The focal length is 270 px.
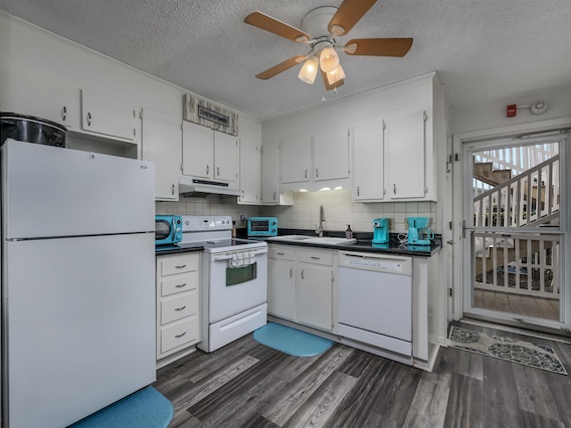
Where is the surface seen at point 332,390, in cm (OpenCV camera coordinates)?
(33, 123, 190)

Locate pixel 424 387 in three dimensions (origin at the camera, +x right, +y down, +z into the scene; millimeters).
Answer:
(990, 1231, 1923)

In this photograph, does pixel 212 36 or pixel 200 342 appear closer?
pixel 212 36

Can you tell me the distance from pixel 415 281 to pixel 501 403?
2.88 ft

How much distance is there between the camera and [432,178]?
243cm

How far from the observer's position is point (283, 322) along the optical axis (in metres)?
2.99

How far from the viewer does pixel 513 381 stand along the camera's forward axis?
6.53ft

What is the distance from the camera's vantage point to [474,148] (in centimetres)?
319

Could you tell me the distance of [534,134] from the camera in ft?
9.35

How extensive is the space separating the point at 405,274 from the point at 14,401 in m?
2.51

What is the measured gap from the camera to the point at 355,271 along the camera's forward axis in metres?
2.45

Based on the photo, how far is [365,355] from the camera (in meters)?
2.38

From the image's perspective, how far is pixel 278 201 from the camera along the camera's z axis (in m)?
3.53

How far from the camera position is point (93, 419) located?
1666 millimetres

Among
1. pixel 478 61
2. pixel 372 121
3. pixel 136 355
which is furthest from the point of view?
pixel 372 121

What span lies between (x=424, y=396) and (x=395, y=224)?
157cm

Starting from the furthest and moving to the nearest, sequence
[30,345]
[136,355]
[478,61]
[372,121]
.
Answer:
[372,121]
[478,61]
[136,355]
[30,345]

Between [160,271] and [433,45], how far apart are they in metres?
2.72

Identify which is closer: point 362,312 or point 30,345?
point 30,345

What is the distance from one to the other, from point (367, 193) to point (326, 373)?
1.69 m

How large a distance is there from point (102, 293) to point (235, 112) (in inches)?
96.0

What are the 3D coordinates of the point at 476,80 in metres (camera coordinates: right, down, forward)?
(1.78, -1.24, 2.52)
